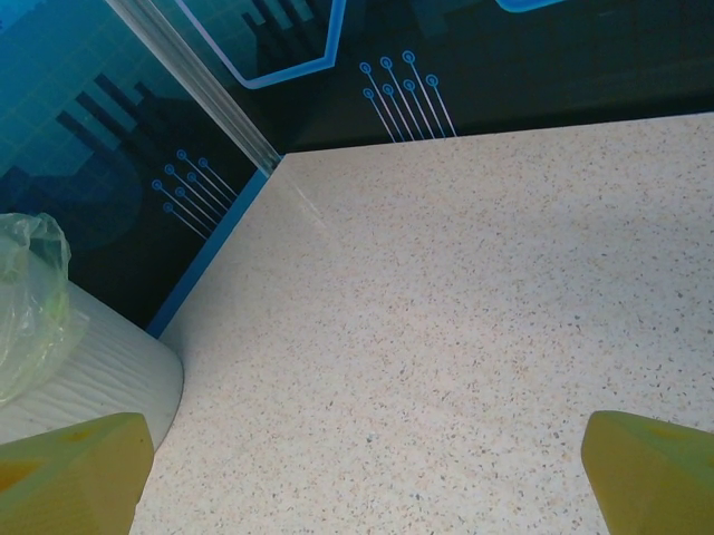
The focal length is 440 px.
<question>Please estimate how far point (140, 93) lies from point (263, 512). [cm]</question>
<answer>67.1</answer>
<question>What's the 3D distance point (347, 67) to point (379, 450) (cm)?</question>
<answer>51.0</answer>
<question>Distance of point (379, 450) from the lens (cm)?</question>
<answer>40.5</answer>
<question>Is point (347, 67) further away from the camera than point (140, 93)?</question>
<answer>nope</answer>
